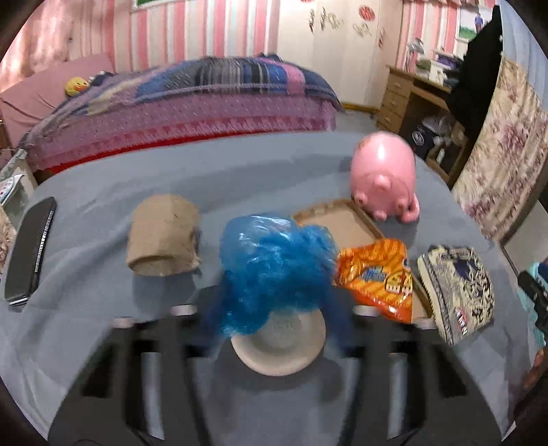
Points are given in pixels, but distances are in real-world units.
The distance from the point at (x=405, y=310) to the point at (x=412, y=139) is 2009 mm.
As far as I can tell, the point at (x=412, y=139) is 1538 mm from the camera.
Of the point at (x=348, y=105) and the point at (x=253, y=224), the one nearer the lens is the point at (x=253, y=224).
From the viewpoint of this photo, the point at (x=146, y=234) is 128 mm away.
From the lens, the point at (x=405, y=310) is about 115 mm away.
